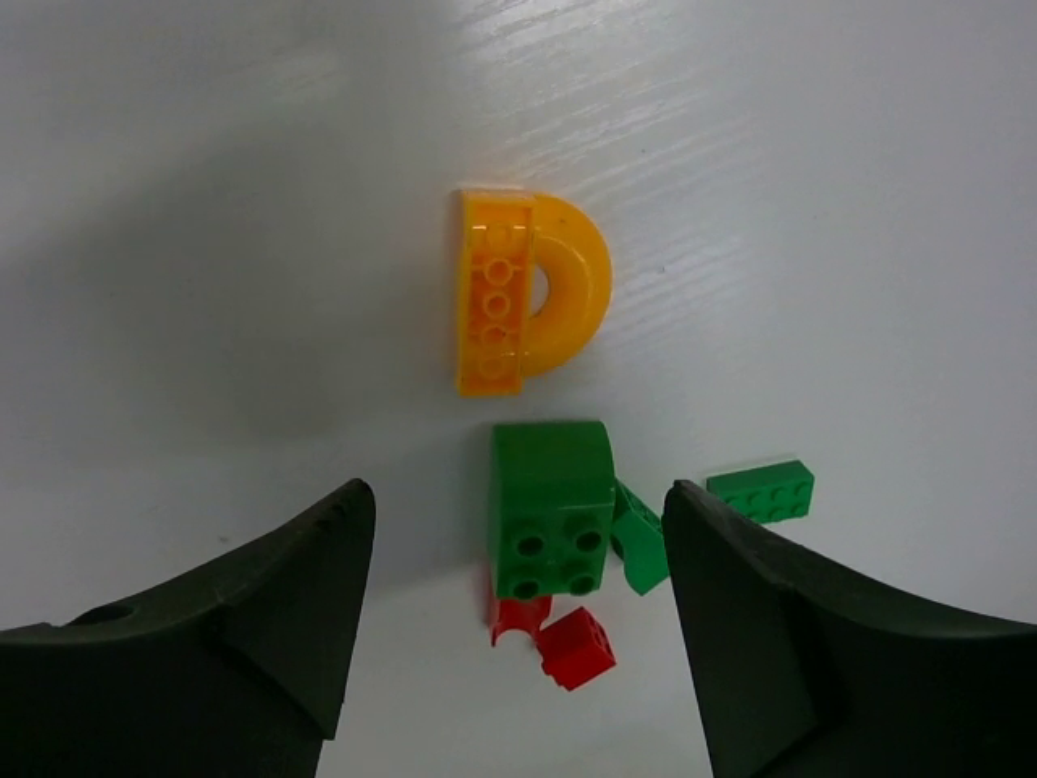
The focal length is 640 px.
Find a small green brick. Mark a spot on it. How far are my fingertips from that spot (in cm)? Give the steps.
Where the fingertips would meet: at (517, 493), depth ≈ 14.9 cm
Small green brick: at (553, 482), depth ≈ 16.7 cm
Forward = object depth − fingertip depth = 16.7 − 14.9 = 1.8 cm
Right of the fingertips ≈ 0.9 cm
Down from the fingertips ≈ 0.0 cm
Distance = √(forward² + right² + down²) = √(1.8² + 0.9² + 0.0²) = 2.0 cm
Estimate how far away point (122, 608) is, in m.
0.08
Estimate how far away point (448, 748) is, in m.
0.24
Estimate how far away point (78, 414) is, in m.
0.15
